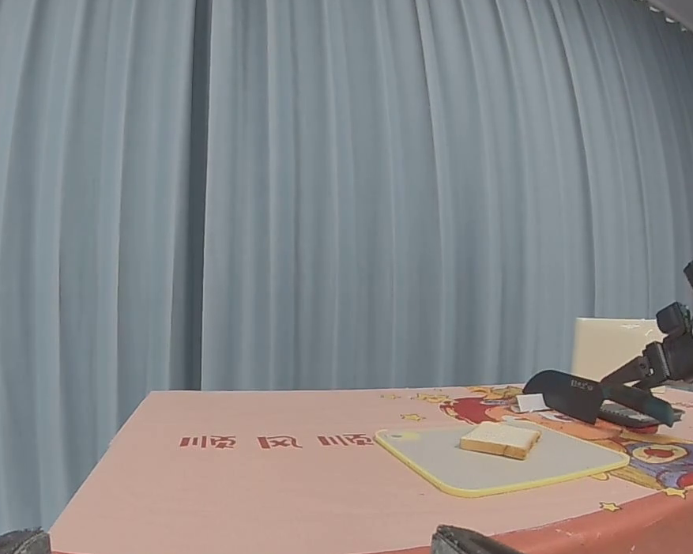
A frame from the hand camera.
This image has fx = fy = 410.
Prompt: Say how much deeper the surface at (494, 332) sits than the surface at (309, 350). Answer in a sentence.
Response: The surface at (494, 332) is 0.20 m farther back.

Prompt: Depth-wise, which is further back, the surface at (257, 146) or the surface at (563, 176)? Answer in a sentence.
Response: That's the surface at (563, 176).

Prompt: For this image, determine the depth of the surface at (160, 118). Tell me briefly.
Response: 1.20 m from the camera.

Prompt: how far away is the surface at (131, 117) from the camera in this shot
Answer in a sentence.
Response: Its depth is about 1.17 m.

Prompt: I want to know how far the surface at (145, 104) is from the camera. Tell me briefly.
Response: Approximately 1.19 m.

